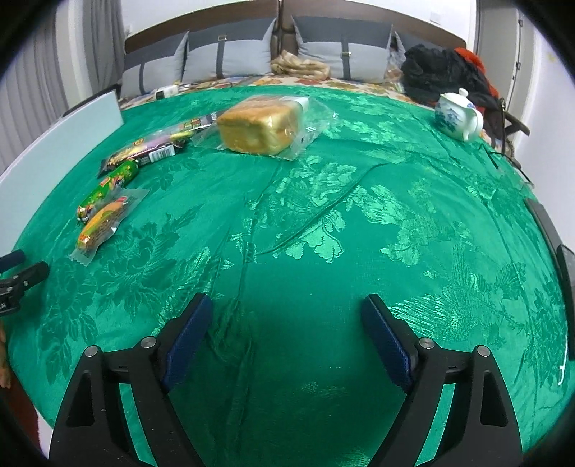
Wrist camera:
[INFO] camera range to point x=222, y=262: 14 centimetres
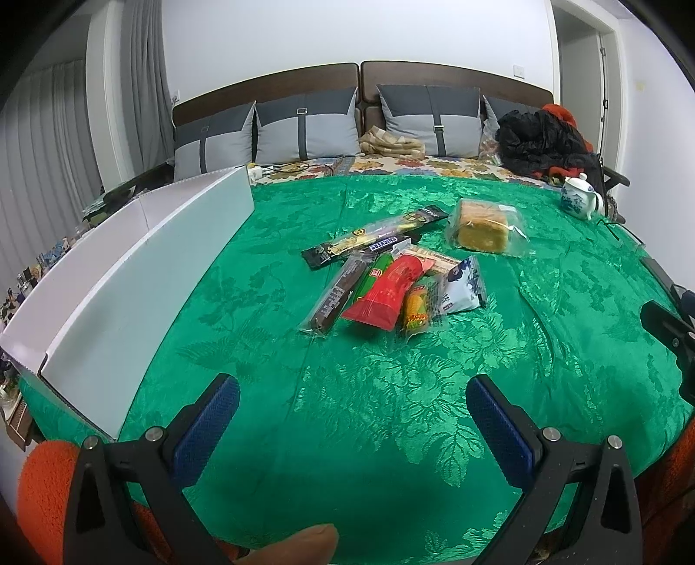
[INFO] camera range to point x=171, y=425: 7 centimetres
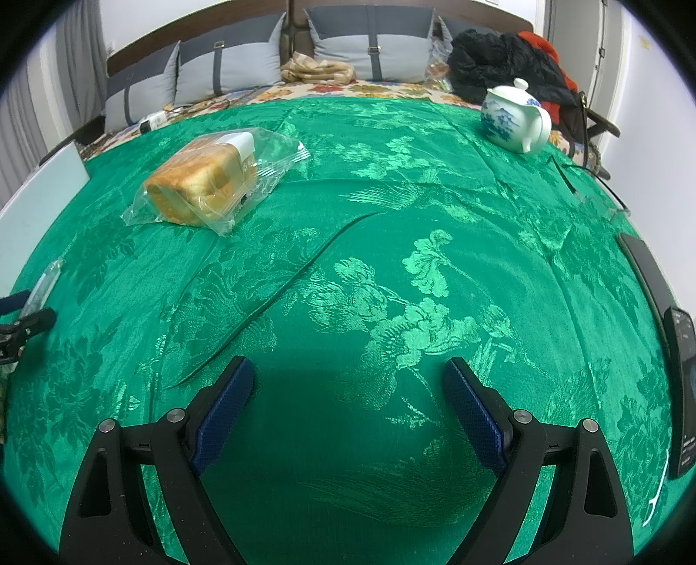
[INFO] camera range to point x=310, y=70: 82 centimetres
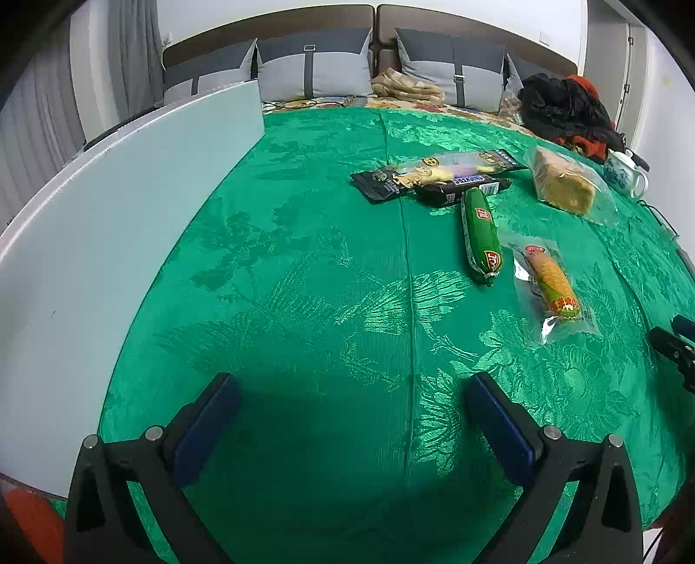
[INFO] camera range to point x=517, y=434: 6 centimetres
